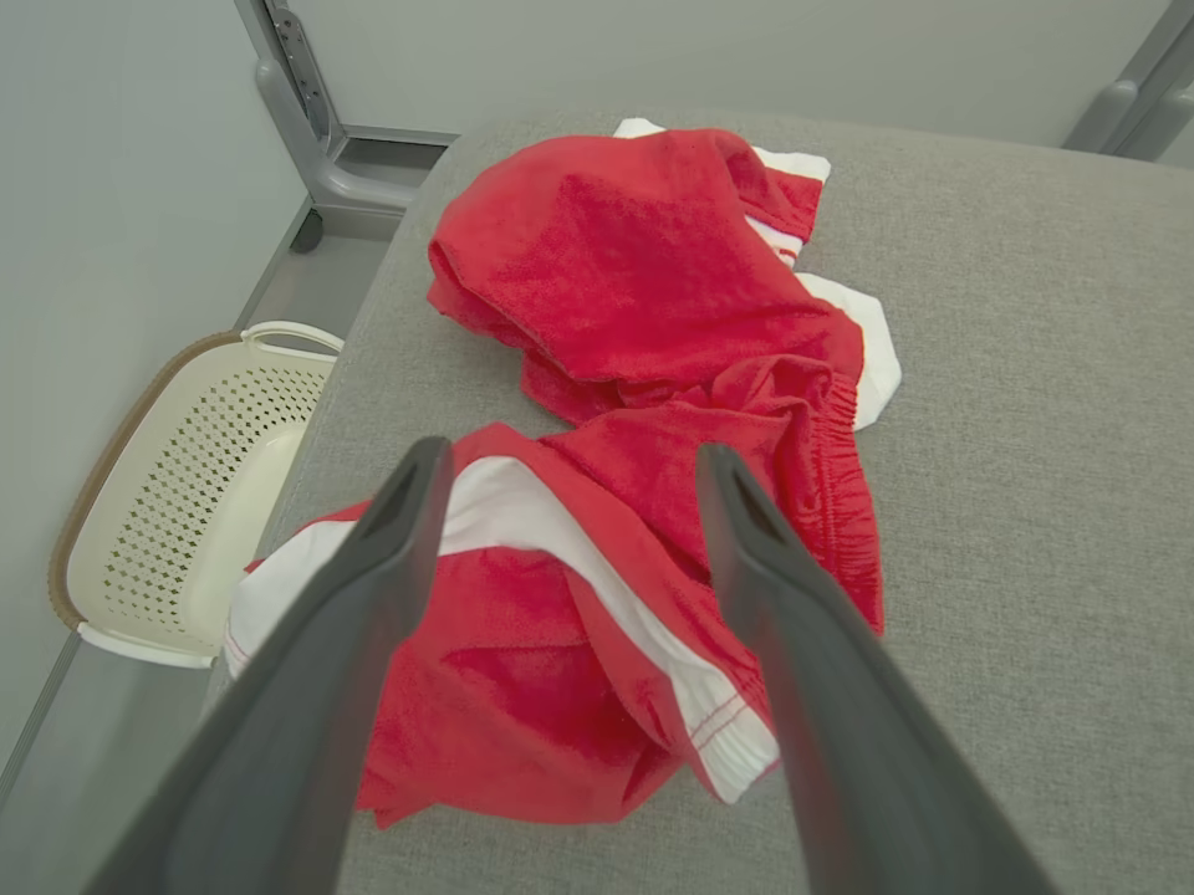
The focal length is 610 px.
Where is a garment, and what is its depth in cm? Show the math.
Pixel: (575, 675)
Edges: (605, 821), (695, 132)
Size in pixels = √((695 − 605)² + (821 − 132)²) = 695 px
True size ≈ 23.7 cm
Depth = focal length × true size / size in pixels = 610 × 23.7 / 695 = 20.8 cm
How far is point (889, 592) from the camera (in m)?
0.241
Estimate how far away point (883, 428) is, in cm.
27.4
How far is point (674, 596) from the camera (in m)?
0.165
